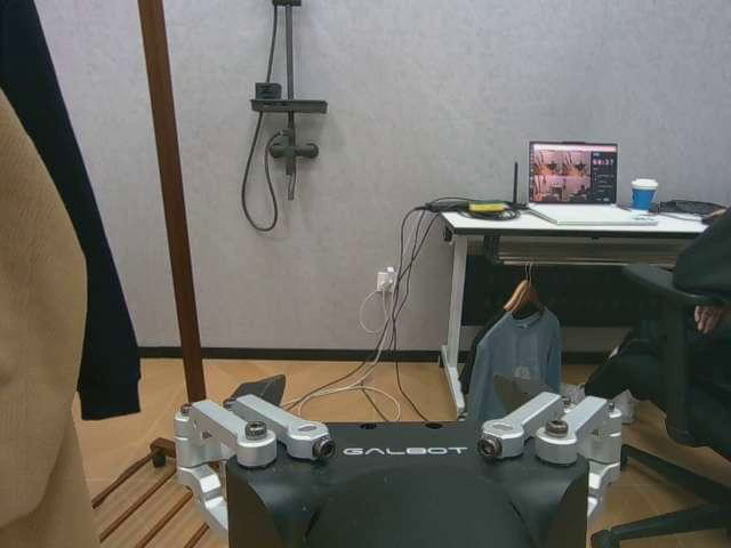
Q1. Where along the depth axis is the point at (573, 195), counting from the camera? Reply in plain English.
A1. Looks like 5.4 feet.

Q2. How far is the point at (167, 314) located from the point at (394, 284)? Reply in plain English.
A2. Looks like 3.3 feet.

Q3. Camera-to-point at (556, 138) range? Reply in plain English.
A3. That's 5.8 feet.

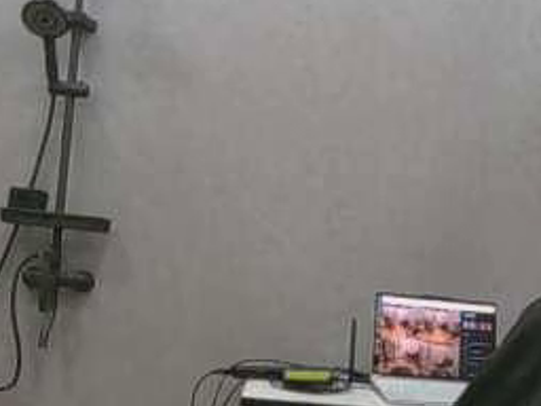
Q4. Where along the depth axis is the point at (269, 392), counting from the camera? Reply in plain English.
A4. Looks like 6.3 feet.

Q5. How far is the point at (383, 1) located from the point at (269, 392)? Reply in plain English.
A5. Looks like 3.9 feet.

Q6. Camera-to-point at (85, 180) range? Reply in plain English.
A6. That's 7.9 feet.

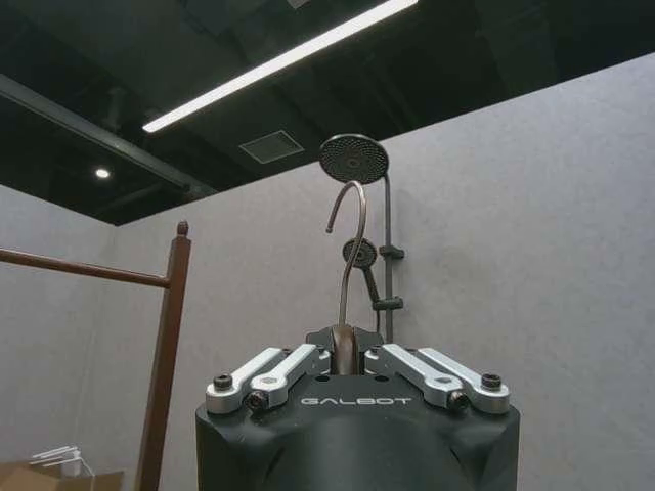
Q7. Where along the depth axis is the point at (388, 282), counting from the camera? Reply in plain English.
A7. Looks like 4.5 feet.

Q8. How far is the point at (436, 322) located from the point at (249, 350)? Reply in plain English.
A8. Looks like 2.7 feet.

Q9. Camera-to-point at (369, 171) range? Reply in plain English.
A9. That's 4.2 feet.

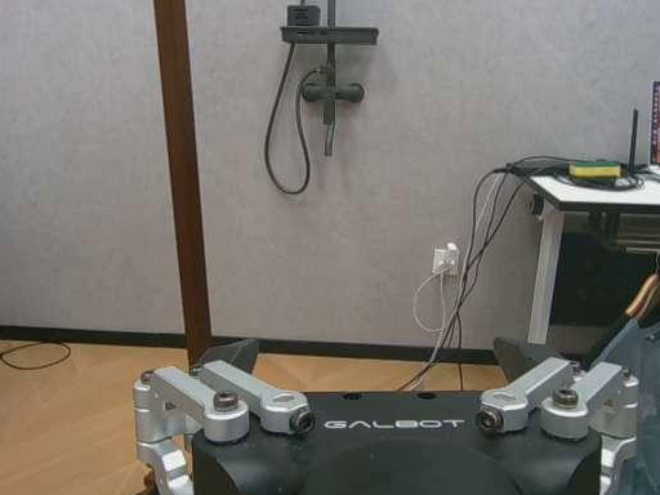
Q10. Where along the depth axis is the point at (273, 27), counting from the camera? Reply in plain English.
A10. Looks like 5.0 feet.

Q11. How far is the point at (647, 125) located from the point at (192, 4)? Reply in plain English.
A11. Looks like 4.7 feet.

Q12. Camera-to-point at (316, 152) range? Reply in plain English.
A12. That's 5.3 feet.

